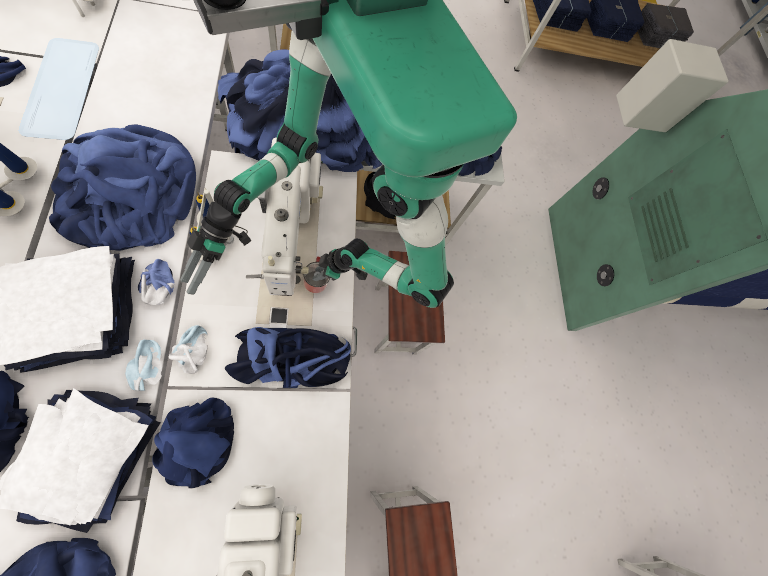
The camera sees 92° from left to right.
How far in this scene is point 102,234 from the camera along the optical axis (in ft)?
3.842

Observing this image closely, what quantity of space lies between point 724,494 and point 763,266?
1617 mm

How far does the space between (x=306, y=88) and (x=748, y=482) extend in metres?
3.083

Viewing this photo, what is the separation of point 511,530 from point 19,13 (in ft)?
10.062

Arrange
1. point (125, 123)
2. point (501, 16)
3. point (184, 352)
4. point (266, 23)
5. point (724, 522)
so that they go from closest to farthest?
point (266, 23)
point (184, 352)
point (125, 123)
point (724, 522)
point (501, 16)

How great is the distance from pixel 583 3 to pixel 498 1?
2.383 ft

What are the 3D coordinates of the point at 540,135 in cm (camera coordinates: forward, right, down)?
(275.7, 115.7, -112.8)

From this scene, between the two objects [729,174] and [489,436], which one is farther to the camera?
[489,436]

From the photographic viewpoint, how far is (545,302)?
2309 mm

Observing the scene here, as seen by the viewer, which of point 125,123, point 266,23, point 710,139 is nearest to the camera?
point 266,23

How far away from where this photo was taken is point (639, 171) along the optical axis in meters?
1.817

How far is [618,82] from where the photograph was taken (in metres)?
3.111

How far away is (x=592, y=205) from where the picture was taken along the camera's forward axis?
212.3 cm

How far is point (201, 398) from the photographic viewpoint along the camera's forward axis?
1.116 meters

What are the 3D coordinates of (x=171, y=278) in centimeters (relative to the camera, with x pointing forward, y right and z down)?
(119.9, -68.3, -3.1)

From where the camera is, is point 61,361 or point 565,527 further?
point 565,527

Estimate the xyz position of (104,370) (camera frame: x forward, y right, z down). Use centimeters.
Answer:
(109.4, -82.0, 24.2)

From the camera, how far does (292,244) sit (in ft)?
3.505

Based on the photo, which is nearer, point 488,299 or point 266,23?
point 266,23

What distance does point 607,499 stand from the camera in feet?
6.528

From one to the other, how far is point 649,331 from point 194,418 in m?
2.596

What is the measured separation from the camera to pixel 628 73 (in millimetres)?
3173

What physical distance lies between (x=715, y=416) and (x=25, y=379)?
3.302m
